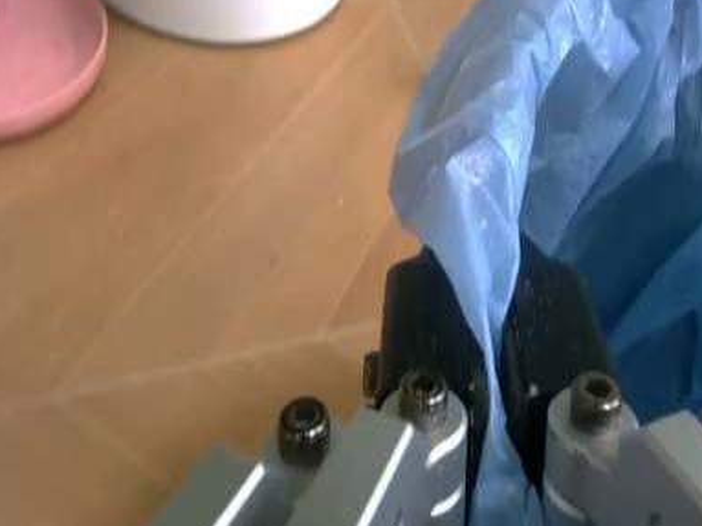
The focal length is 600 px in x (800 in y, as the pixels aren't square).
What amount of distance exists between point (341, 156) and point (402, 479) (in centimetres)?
56.7

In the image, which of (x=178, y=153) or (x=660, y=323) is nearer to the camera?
(x=660, y=323)

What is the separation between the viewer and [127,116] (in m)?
0.625

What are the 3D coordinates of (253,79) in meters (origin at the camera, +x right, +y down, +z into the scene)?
(-0.107, -0.156, 0.684)

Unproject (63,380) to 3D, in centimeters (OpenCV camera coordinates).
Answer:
(-21.2, 6.5, 47.2)

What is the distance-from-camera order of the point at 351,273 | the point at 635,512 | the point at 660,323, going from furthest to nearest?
1. the point at 351,273
2. the point at 660,323
3. the point at 635,512

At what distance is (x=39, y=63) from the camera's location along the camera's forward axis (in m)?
0.631

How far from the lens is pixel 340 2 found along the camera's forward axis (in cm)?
79.2

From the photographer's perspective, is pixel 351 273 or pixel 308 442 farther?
pixel 351 273

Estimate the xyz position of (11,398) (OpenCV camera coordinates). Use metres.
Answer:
(-0.242, 0.073, 0.460)

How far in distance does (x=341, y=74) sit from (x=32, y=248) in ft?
1.161

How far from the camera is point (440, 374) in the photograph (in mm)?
99

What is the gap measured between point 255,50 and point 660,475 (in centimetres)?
69.0

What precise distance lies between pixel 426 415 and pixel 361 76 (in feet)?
2.142

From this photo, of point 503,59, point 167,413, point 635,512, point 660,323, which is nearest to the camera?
point 635,512

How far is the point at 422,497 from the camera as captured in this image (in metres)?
0.088

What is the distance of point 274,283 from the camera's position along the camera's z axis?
1.777ft

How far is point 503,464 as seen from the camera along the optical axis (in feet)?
0.316

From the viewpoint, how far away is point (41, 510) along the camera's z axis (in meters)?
0.422

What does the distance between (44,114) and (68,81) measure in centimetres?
5.0

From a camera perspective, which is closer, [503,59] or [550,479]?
[550,479]

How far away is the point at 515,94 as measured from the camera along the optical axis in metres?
0.112

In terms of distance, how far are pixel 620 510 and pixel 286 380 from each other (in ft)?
1.394
